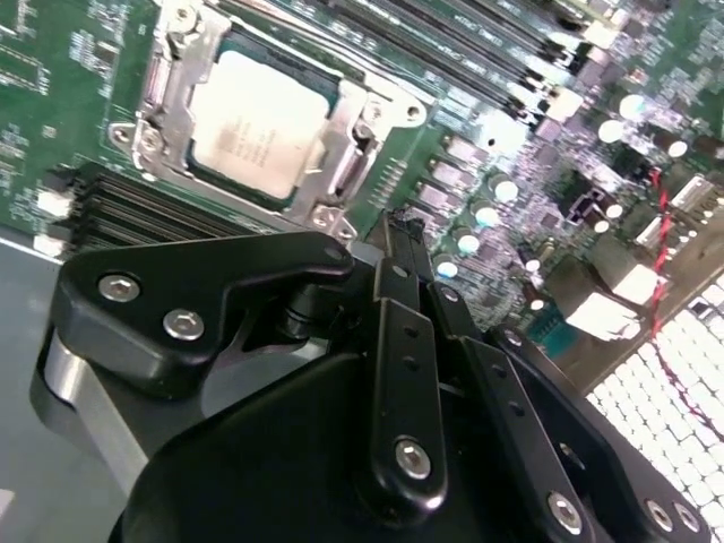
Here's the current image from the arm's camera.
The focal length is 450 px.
What's the depth of the green motherboard at <46, 68> in this frame? Reply in plain English.
The camera sees the green motherboard at <46, 68> at a depth of 15.6 centimetres.
What's the depth of the cpu cover at <339, 160> in this frame? Reply in plain English.
The camera sees the cpu cover at <339, 160> at a depth of 16.6 centimetres.
What's the depth of the point at <431, 229> in this frame? Reply in plain English.
The camera sees the point at <431, 229> at a depth of 18.7 centimetres.
What's the depth of the point at <50, 179> in this frame? Reply in plain English.
The camera sees the point at <50, 179> at a depth of 15.9 centimetres.
What's the depth of the point at <85, 243> in this frame? Reply in plain English.
The camera sees the point at <85, 243> at a depth of 18.7 centimetres.
What's the depth of the point at <54, 111> in this frame? Reply in plain English.
The camera sees the point at <54, 111> at a depth of 16.4 centimetres.
